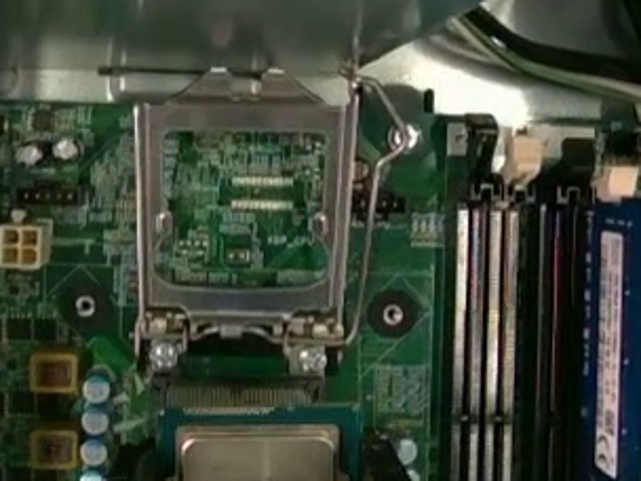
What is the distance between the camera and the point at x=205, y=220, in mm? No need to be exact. 203 mm
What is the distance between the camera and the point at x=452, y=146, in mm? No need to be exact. 210 mm
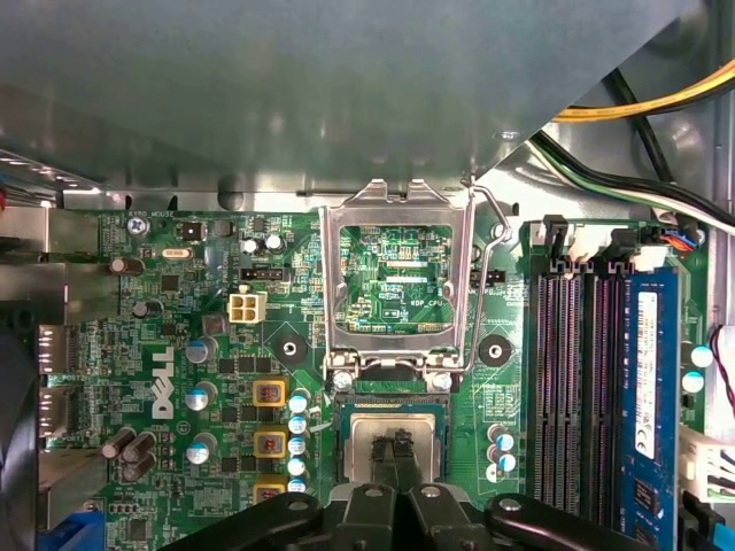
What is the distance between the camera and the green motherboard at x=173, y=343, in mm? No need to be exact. 165 mm
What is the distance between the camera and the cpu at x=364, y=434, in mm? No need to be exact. 159 mm
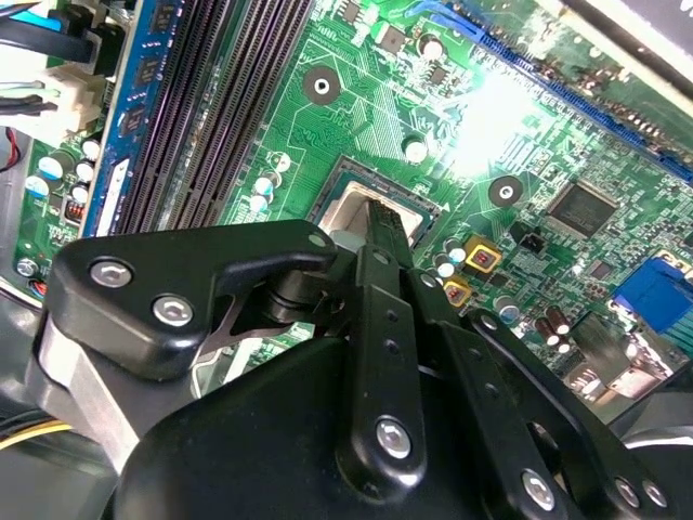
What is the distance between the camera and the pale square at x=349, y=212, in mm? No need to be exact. 155 mm
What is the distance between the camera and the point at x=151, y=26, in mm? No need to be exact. 107 mm
